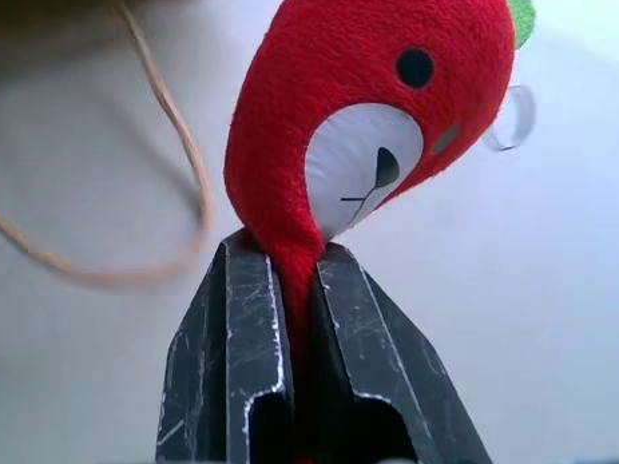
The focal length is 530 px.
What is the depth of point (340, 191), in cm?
8.2
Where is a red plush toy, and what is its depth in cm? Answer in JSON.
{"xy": [380, 71], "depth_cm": 7.9}
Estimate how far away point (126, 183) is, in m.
0.201
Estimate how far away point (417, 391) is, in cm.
6.1
